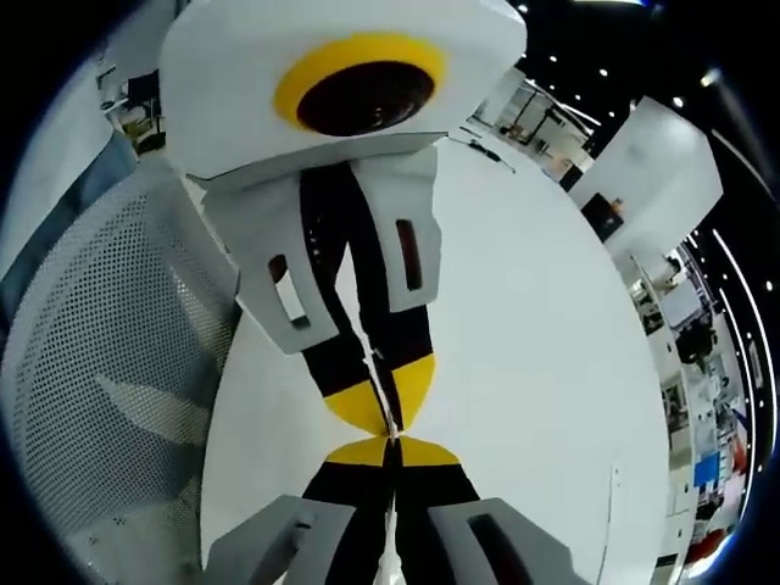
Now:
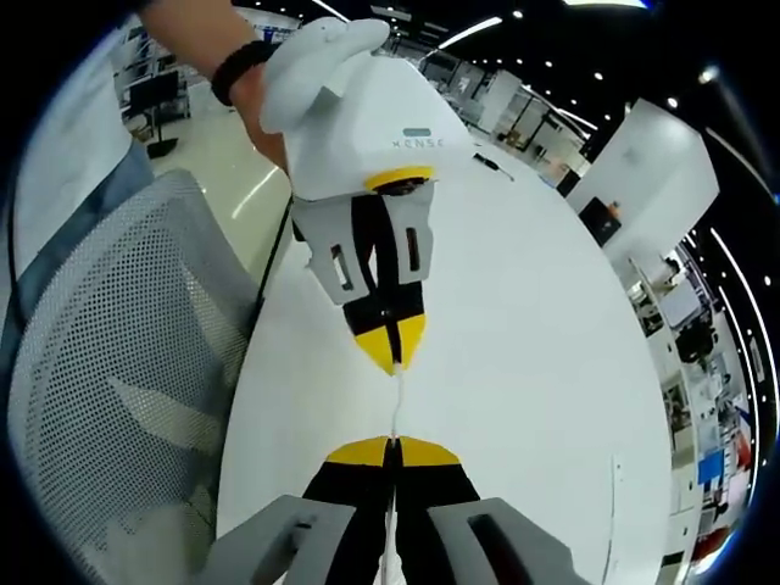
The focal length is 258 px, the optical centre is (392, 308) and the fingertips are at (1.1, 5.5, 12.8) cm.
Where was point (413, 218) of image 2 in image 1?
[411, 202]
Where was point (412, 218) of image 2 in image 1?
[410, 202]
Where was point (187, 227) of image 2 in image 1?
[166, 219]
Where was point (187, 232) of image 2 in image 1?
[167, 224]
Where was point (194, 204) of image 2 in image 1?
[174, 195]
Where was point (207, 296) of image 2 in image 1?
[191, 291]
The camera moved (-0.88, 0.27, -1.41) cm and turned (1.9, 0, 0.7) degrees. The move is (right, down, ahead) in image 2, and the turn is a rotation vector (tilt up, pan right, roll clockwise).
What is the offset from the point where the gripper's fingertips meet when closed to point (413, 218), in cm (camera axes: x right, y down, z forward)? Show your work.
In image 1: (411, 202)
Lens distortion: small
Corrected for the turn = (411, 202) rotated by (-1.9, 0, -0.7) degrees = (410, 212)
Disparity in y = 212 − 218 = -6 px, too small to triangulate
Estimated depth ≈ 14.7 cm
Right of the camera ≈ 1.3 cm
Down from the camera ≈ -5.4 cm
From the fingertips = (right, down, depth) − fingertips = (1.3, -5.4, 14.7) − (1.1, 5.5, 12.8) = (0.2, -10.9, 1.9) cm
Between the fingers? no
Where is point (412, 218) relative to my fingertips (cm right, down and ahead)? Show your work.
In image 1: (410, 202)
Lens distortion: small
Corrected for the turn = (410, 202) rotated by (-1.9, 0, -0.7) degrees = (409, 212)
Disparity in y = 212 − 218 = -6 px, too small to triangulate
Estimated depth ≈ 14.7 cm
Right of the camera ≈ 1.2 cm
Down from the camera ≈ -5.4 cm
From the fingertips = (right, down, depth) − fingertips = (1.2, -5.4, 14.7) − (1.1, 5.5, 12.8) = (0.1, -10.9, 1.9) cm
Between the fingers? no
